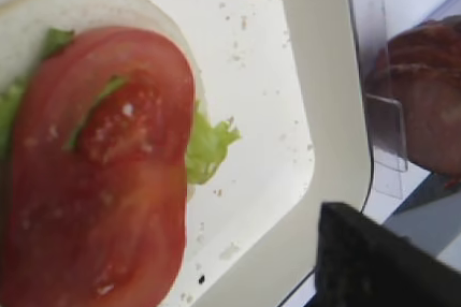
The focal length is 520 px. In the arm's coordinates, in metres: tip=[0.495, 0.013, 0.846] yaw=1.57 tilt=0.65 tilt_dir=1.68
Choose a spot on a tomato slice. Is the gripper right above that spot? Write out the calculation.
Tomato slice: pixel (100, 198)
Where the gripper would land: (96, 200)
Offset right in the image ≈ 0.001 m
Offset up in the image ≈ 0.000 m
Image right, in the arm's axes = (cos(yaw), sin(yaw)) = (cos(1.57), sin(1.57)) = (0.001, 1.000)
Image up, in the arm's axes = (-sin(yaw), cos(yaw)) = (-1.000, 0.001)
Move = offset right × image right + offset up × image up = 0.001 × (0.001, 1.000) + 0.000 × (-1.000, 0.001) = (0.000, 0.001) m
New position = tip + move = (0.495, 0.013) + (0.000, 0.001) = (0.495, 0.014) m
Length of the move = √(0.000² + 0.001²) = 0.001 m
Lined up (within 0.02 m)? 0.001 < 0.02, so yes
